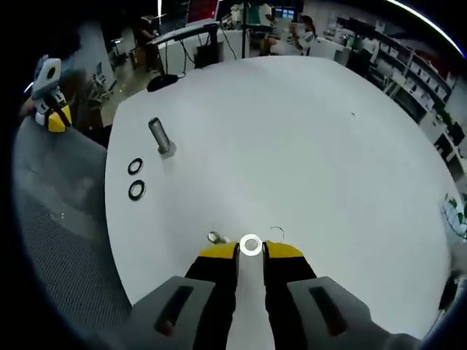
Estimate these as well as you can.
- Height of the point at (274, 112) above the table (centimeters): 0.0
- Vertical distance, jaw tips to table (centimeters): 5.1
